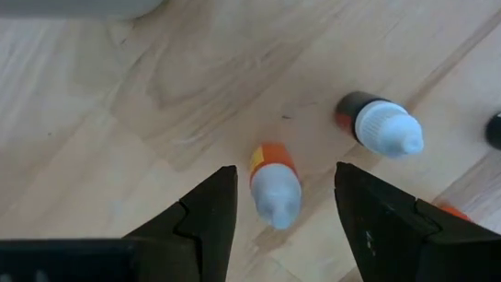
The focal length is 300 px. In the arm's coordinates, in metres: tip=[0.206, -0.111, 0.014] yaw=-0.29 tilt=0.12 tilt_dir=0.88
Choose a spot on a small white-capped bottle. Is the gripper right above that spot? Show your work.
Small white-capped bottle: at (275, 184)
Where the gripper would land: (283, 171)
Error right in the picture ≈ -0.005 m
Error up in the picture ≈ 0.002 m
Picture right, in the arm's axes = (cos(yaw), sin(yaw)) = (cos(-0.29), sin(-0.29)) = (0.958, -0.286)
Picture up, in the arm's axes = (-sin(yaw), cos(yaw)) = (0.286, 0.958)
Move = error right × picture right + error up × picture up = -0.005 × (0.958, -0.286) + 0.002 × (0.286, 0.958) = (-0.004, 0.003) m
Goal = tip + move = (0.206, -0.111) + (-0.004, 0.003) = (0.202, -0.108) m
Length of the move = √((-0.004)² + 0.003²) = 0.005 m
Lined up (within 0.02 m)? 0.005 < 0.02, so yes
